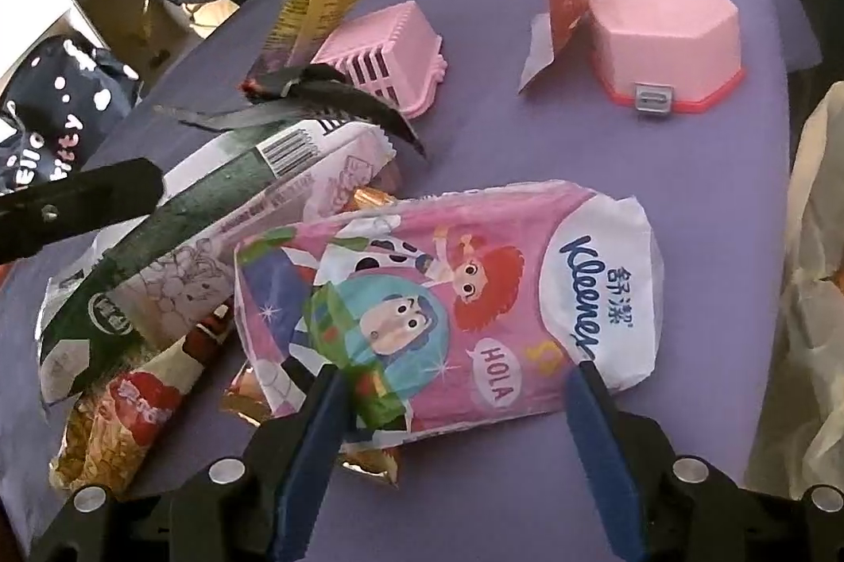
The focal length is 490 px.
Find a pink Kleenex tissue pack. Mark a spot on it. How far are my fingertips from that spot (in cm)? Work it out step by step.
Where the fingertips would meet: at (461, 390), depth ≈ 12.9 cm
Pink Kleenex tissue pack: at (449, 302), depth ≈ 12.1 cm
Ahead = object depth - fingertip depth = 12.1 - 12.9 = -0.8 cm
Right of the fingertips ≈ -0.3 cm
Down from the fingertips ≈ -2.5 cm
Straight-line distance = sqrt(ahead^2 + right^2 + down^2) = sqrt((-0.8)^2 + (-0.3)^2 + (-2.5)^2) = 2.6 cm
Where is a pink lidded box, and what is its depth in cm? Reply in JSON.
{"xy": [663, 48], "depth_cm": 15.7}
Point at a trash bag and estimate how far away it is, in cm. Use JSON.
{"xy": [830, 205], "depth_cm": 16.6}
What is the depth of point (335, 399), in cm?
10.5
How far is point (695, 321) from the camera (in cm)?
12.6
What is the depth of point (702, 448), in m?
0.107
